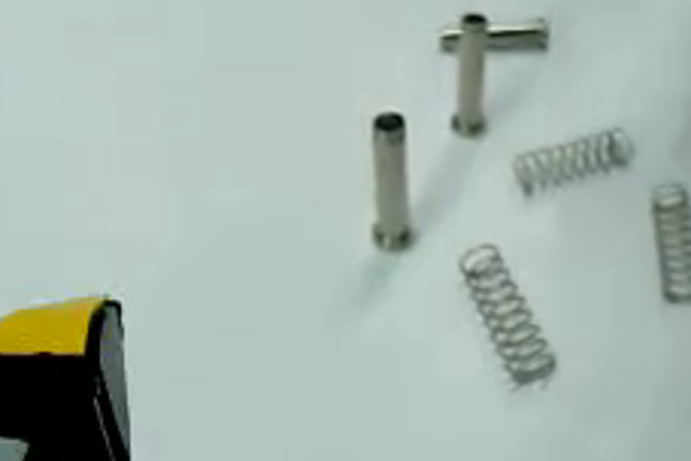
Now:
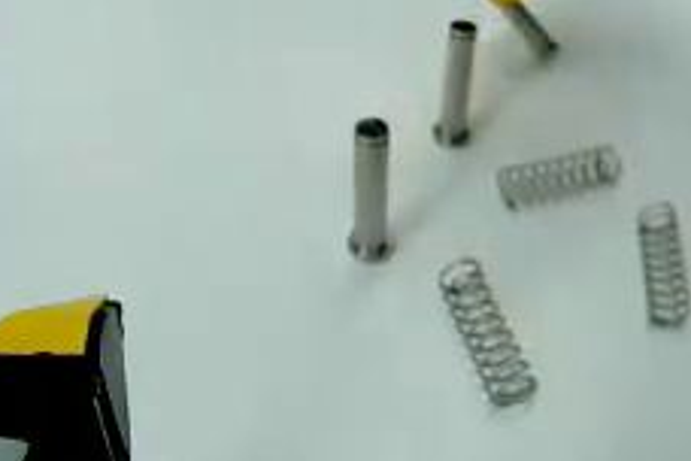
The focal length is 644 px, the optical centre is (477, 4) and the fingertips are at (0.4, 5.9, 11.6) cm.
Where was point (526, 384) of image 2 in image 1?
[545, 362]
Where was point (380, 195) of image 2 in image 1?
[399, 187]
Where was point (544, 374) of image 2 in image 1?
[562, 353]
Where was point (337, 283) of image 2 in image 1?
[357, 273]
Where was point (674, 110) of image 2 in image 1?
[684, 92]
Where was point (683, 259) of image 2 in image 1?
out of view
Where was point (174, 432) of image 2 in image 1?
[185, 431]
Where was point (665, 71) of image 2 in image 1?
[674, 53]
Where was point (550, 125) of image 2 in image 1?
[562, 111]
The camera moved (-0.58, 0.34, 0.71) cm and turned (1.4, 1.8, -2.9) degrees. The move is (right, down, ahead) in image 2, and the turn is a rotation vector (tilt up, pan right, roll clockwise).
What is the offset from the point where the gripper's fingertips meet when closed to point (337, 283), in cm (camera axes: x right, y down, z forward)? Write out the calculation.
In image 1: (357, 273)
Lens distortion: too large to triangulate
Estimated depth ~ 21.2 cm
Right of the camera ~ -5.0 cm
Down from the camera ~ 10.0 cm
Offset = (right, down, depth) - fingertips = (-5.0, 10.0, 21.2) - (0.4, 5.9, 11.6) = (-5.4, 4.1, 9.6) cm
Would the fingertips close on that exact spot? no
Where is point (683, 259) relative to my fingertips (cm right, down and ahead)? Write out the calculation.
In image 1: out of view, so can't triangulate
Estimated depth ~ 22.9 cm
Right of the camera ~ 8.1 cm
Down from the camera ~ 10.0 cm
Offset = (right, down, depth) - fingertips = (8.1, 10.0, 22.9) - (0.4, 5.9, 11.6) = (7.7, 4.1, 11.3) cm
Would the fingertips close on that exact spot? no
